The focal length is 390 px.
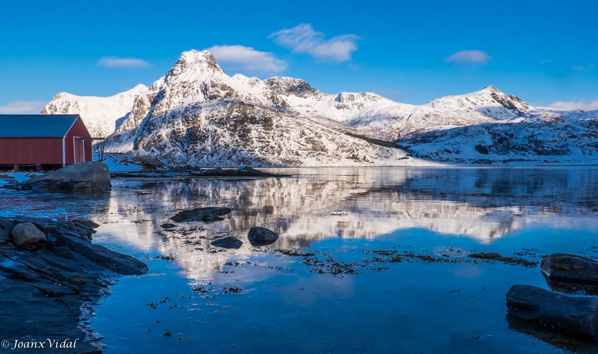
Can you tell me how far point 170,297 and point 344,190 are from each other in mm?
38780

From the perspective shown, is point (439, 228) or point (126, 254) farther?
point (439, 228)

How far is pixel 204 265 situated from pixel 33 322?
258 inches

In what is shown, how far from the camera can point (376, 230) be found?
22.7m

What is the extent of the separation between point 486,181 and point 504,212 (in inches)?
1553

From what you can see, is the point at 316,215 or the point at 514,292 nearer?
the point at 514,292

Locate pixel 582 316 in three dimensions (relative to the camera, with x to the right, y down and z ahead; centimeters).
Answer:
(716, 352, 995)

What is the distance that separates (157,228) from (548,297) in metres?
18.9

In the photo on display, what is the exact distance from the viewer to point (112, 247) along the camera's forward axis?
18.1 m

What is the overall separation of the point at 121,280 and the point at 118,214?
15.1 meters

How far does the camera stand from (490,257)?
1666 centimetres

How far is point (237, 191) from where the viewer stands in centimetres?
4681

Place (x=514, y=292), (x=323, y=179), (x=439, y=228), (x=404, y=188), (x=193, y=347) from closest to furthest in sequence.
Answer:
1. (x=193, y=347)
2. (x=514, y=292)
3. (x=439, y=228)
4. (x=404, y=188)
5. (x=323, y=179)

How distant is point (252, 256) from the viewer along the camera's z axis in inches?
664

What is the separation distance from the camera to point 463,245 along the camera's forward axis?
19.0m

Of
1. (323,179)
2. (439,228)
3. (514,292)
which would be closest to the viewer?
(514,292)

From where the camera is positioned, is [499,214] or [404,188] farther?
[404,188]

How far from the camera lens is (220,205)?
3359cm

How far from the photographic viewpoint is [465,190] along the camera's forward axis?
4797 cm

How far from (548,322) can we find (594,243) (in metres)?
11.5

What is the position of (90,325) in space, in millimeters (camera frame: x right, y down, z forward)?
(-5310, 3791, 10047)

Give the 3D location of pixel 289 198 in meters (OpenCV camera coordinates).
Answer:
(-0.90, 2.18, 39.28)

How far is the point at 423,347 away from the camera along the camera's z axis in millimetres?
9195
